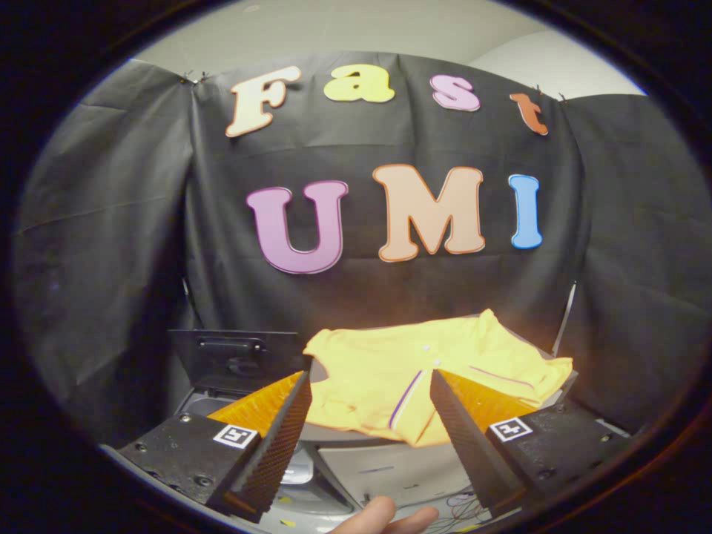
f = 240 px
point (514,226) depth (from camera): 26.0 inches
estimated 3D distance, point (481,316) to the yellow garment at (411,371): 8.0 inches
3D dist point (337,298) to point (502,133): 33.4 inches
